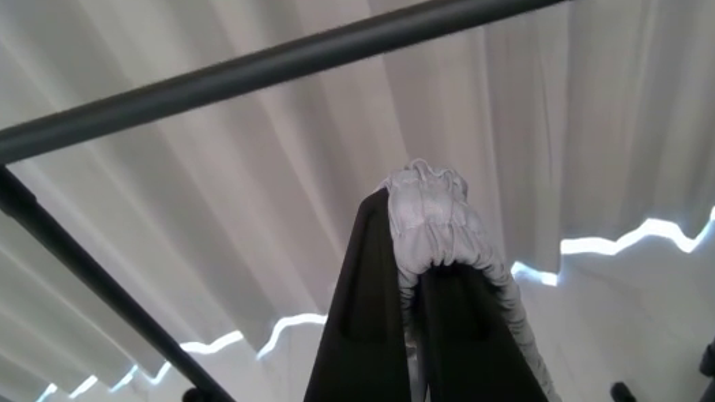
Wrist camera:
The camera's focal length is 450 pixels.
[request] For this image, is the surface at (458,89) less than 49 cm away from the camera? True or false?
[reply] False
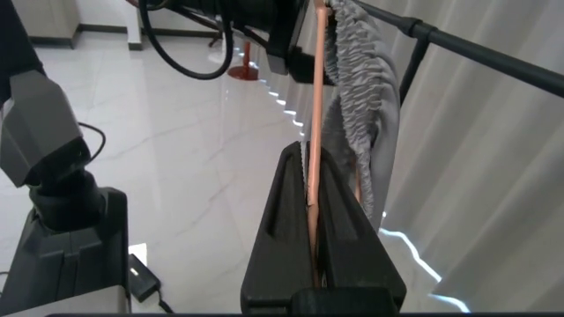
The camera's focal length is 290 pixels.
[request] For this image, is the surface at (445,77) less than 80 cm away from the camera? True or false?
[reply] False
